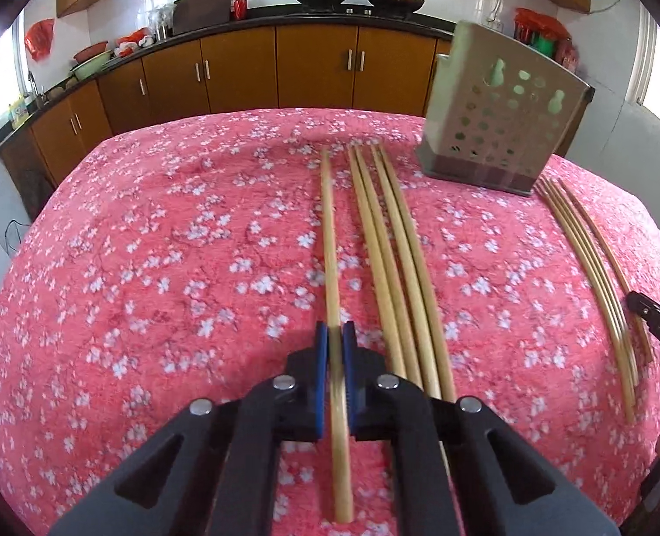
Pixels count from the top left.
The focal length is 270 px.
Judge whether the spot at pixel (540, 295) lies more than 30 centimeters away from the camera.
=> No.
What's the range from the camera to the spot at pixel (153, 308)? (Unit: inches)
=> Somewhere near 5.1 inches.
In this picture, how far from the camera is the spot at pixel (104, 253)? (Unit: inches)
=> Approximately 5.9 inches.
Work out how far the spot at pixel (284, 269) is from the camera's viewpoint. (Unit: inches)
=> 5.9 inches from the camera.
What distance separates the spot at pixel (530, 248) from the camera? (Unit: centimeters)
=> It's 16.8 centimeters away.
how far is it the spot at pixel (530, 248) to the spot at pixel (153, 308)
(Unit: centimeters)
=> I'd say 26.5 centimeters.
